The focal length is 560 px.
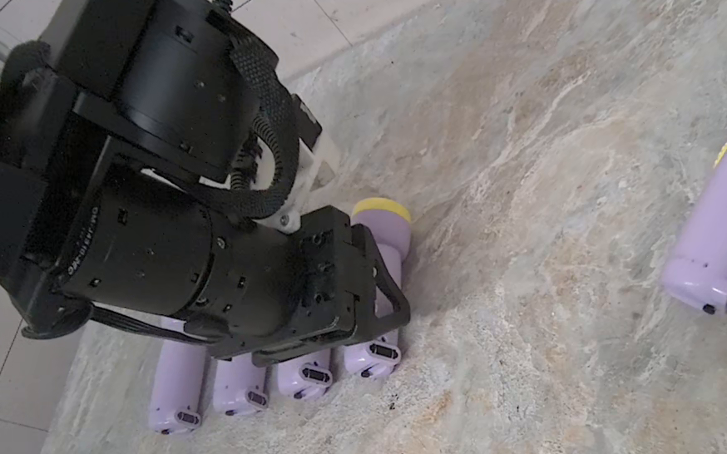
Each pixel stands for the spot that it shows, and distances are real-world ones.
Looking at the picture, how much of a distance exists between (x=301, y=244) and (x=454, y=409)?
0.443 ft

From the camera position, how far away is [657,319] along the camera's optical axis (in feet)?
0.941

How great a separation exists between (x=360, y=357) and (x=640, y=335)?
0.193 m

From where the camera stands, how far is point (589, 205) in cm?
35.9

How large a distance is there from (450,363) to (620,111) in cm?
20.3

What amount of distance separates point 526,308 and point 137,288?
216 millimetres

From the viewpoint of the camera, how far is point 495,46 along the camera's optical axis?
1.688ft

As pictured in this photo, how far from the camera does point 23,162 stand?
258 millimetres

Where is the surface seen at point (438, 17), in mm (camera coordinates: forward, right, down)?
(599, 81, -188)

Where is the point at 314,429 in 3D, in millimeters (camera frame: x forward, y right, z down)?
(436, -37, 147)

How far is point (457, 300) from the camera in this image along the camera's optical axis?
1.308ft

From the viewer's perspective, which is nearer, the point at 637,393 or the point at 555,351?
the point at 637,393

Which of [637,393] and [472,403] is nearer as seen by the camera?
[637,393]

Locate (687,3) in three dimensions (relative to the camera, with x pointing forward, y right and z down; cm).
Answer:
(38.7, 22.9, -14.8)

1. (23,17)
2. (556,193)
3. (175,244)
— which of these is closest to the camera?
(175,244)

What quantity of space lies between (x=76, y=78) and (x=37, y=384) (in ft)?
2.250

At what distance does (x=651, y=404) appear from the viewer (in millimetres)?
265

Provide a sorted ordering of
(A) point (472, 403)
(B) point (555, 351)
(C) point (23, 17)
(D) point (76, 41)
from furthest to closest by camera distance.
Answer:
1. (C) point (23, 17)
2. (A) point (472, 403)
3. (B) point (555, 351)
4. (D) point (76, 41)

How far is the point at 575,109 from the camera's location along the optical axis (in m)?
0.411

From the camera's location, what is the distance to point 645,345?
284 millimetres

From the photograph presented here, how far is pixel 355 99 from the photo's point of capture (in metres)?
0.632

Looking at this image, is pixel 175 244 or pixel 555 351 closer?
pixel 175 244

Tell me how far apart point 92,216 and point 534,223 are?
25.2 centimetres
